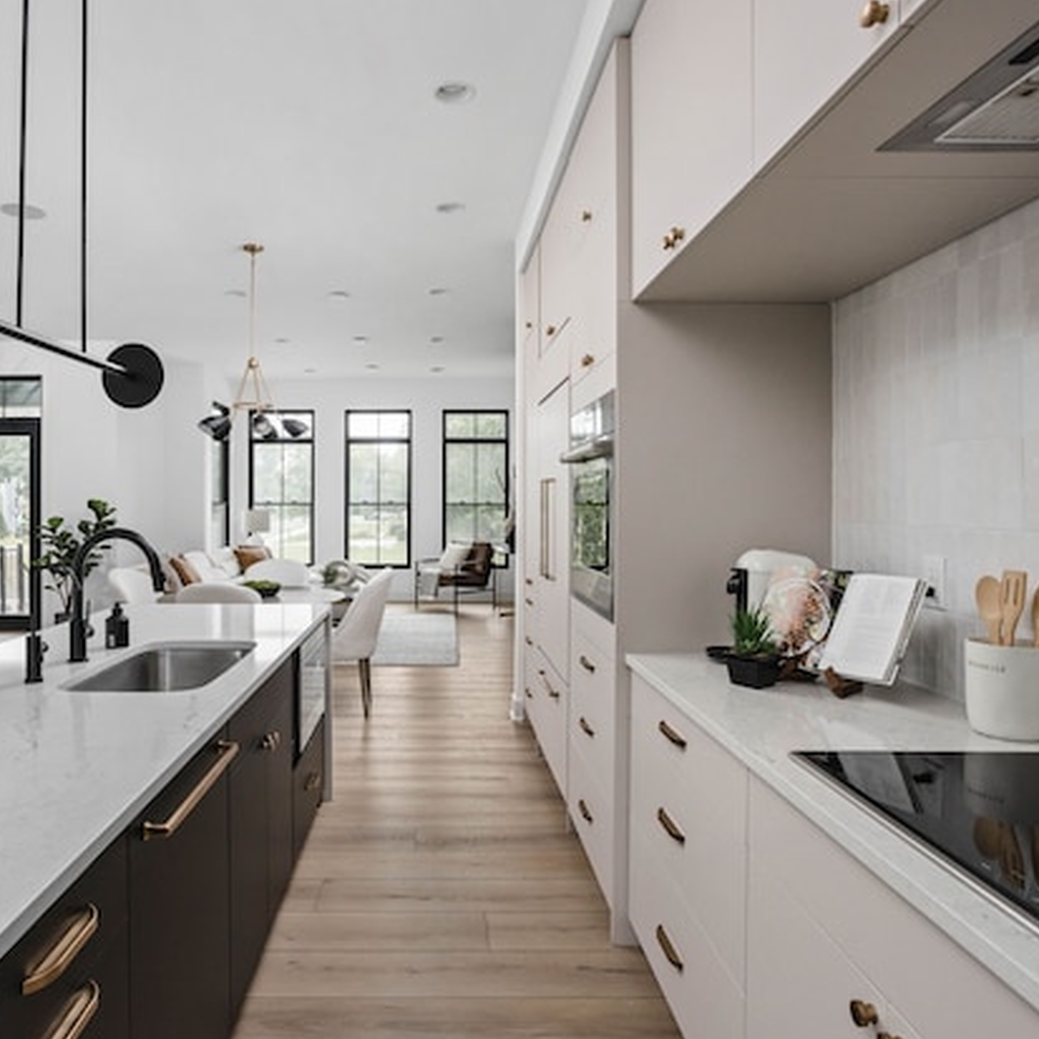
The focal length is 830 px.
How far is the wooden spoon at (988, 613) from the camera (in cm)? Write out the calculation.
Edges: (989, 574), (989, 641)
Physical size across the line of sight ≈ 12.1 cm
Size in pixels = 641 - 574 = 67 px
Distance = focal length * physical size / size in pixels = 830 * 12.1 / 67 = 149.9 cm
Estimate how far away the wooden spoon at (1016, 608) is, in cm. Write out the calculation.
Edges: (1014, 570), (1012, 645)
Physical size across the line of sight ≈ 13.2 cm
Size in pixels = sqrt((1014 - 1012)^2 + (645 - 570)^2) = 75 px
Distance = focal length * physical size / size in pixels = 830 * 13.2 / 75 = 146.1 cm
